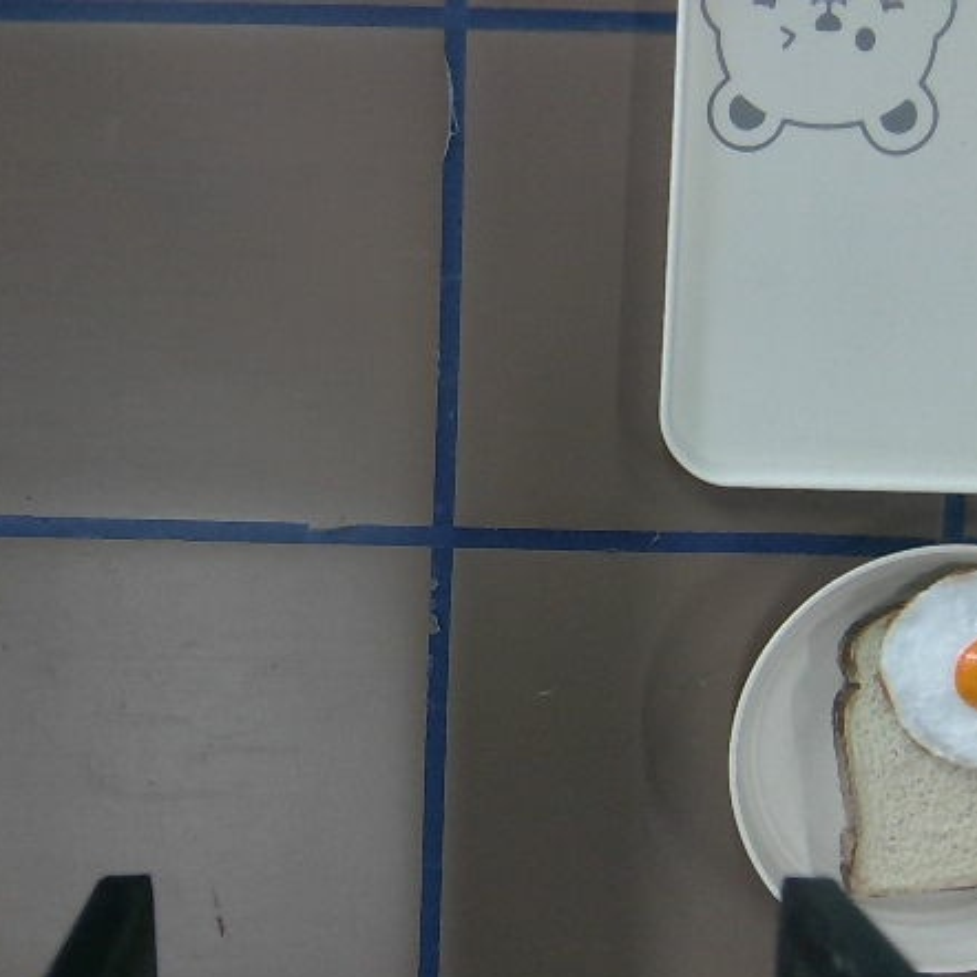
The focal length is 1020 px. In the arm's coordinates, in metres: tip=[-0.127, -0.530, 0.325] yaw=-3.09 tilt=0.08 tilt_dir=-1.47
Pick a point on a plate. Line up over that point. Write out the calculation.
Plate: at (783, 774)
Going straight down, the gripper lands at: (415, 635)
Gap right in the picture ≈ 0.174 m
Gap up in the picture ≈ -0.069 m
Picture right, in the arm's axes = (cos(yaw), sin(yaw)) = (cos(-3.09), sin(-3.09)) = (-0.999, -0.052)
Picture up, in the arm's axes = (-sin(yaw), cos(yaw)) = (0.052, -0.999)
Move = gap right * picture right + gap up * picture up = 0.174 * (-0.999, -0.052) + (-0.069) * (0.052, -0.999) = (-0.177, 0.060) m
Goal = tip + move = (-0.127, -0.530) + (-0.177, 0.060) = (-0.304, -0.470) m
Length of the move = sqrt((-0.177)^2 + 0.060^2) = 0.187 m
Already lined up (within 0.02 m)? 0.187 >= 0.02, so no
